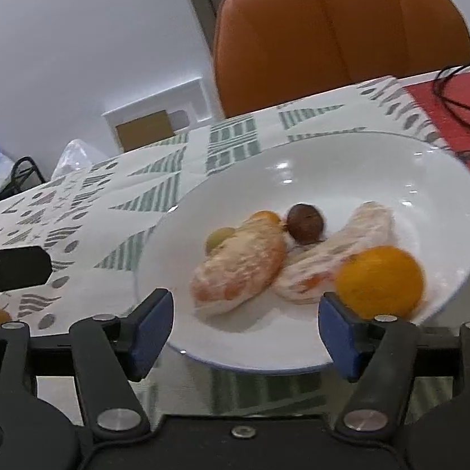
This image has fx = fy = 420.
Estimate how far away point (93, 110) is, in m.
1.782
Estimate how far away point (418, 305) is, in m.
0.173
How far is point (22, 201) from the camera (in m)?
0.558
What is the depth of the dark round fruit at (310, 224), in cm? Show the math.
True span ~ 2.5 cm
Edge pixels: (286, 224), (325, 224)
Apparent span = 325 - 286 = 39 px
Distance = focal length * true span / apparent span = 420 * 2.5 / 39 = 26.9 cm
